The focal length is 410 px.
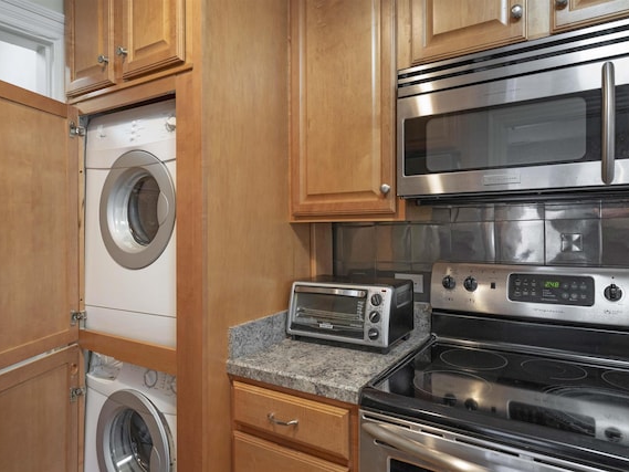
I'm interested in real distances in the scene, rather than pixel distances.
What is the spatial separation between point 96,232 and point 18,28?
0.85 meters

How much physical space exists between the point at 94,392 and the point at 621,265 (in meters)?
2.07

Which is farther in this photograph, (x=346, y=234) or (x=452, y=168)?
(x=346, y=234)

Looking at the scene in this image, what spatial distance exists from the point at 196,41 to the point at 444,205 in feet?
3.56

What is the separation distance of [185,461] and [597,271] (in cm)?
151

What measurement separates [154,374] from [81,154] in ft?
3.08

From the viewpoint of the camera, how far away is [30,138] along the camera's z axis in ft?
4.84

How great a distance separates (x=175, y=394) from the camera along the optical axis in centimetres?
151

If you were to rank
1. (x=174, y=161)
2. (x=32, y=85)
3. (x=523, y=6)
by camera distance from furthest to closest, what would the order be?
(x=32, y=85), (x=174, y=161), (x=523, y=6)

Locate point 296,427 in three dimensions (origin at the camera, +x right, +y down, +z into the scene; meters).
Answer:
(-0.05, 0.58, 1.24)

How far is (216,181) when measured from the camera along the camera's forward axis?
134cm

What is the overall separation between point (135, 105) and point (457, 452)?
61.5 inches

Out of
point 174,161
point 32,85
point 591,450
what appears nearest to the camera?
point 591,450

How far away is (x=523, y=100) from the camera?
1219mm

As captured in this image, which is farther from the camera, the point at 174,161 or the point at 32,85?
the point at 32,85

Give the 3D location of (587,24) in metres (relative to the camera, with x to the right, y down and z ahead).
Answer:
(0.77, -0.60, 1.13)

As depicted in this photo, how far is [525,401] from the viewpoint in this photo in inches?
41.7

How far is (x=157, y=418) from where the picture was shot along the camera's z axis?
1.53 meters

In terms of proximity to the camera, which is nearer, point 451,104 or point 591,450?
point 591,450

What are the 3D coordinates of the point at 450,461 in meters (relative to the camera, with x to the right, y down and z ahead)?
(0.33, 0.54, 0.97)

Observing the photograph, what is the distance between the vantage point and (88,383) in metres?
1.74

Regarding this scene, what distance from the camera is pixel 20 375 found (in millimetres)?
1447

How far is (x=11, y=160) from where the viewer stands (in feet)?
4.62
